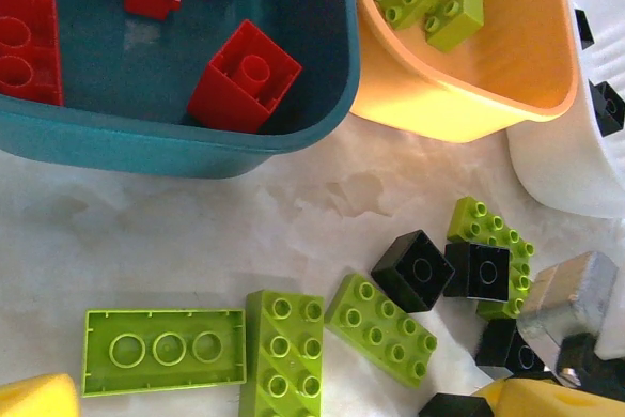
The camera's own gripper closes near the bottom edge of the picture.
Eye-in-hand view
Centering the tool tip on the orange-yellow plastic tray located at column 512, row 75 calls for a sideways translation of 152 mm right.
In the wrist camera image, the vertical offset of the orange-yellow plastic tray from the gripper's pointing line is 52 mm up.
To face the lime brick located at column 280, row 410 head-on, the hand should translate 3 mm left and 66 mm down.
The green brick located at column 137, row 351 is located 91 mm from the end effector's fingertips.
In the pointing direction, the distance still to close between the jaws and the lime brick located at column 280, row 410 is 58 mm.
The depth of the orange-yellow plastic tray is 281 mm.
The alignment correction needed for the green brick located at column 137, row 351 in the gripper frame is 58 mm left and 37 mm down.
